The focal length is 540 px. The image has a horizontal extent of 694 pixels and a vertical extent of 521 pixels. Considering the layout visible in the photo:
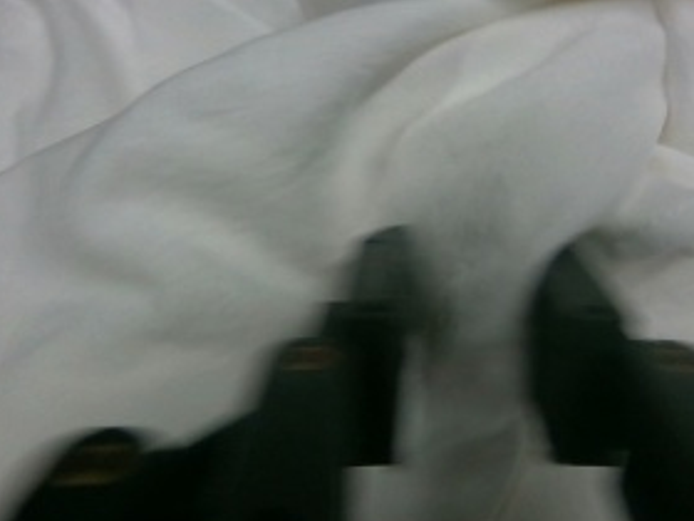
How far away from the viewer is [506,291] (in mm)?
103

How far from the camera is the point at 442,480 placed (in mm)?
99

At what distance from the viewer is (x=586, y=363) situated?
7.3 centimetres

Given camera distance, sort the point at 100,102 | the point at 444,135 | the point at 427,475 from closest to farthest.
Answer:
the point at 427,475 < the point at 444,135 < the point at 100,102

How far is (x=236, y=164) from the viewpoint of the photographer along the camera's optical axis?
14.5cm

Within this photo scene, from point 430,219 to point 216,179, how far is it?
2.37 inches

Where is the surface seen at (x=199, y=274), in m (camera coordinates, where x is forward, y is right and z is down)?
(0.138, -0.036, 0.003)

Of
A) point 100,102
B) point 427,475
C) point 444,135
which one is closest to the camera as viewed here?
point 427,475

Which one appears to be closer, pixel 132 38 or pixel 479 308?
pixel 479 308

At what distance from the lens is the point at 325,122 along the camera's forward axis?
142 mm

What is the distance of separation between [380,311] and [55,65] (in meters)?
0.180

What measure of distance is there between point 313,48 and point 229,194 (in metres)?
0.044

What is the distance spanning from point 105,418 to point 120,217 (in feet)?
0.166

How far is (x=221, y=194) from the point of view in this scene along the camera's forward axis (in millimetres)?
146

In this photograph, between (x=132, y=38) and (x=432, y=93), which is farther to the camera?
(x=132, y=38)

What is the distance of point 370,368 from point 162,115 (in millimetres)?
105

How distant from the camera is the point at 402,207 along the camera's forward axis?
124 mm

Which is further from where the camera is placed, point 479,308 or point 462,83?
point 462,83

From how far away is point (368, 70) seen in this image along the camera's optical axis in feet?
0.459

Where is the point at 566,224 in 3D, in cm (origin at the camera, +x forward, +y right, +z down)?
(10.6, 4.5, -0.7)

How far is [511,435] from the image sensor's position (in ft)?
0.321

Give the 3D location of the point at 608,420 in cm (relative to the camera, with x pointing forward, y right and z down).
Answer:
(7.3, 3.8, 2.3)
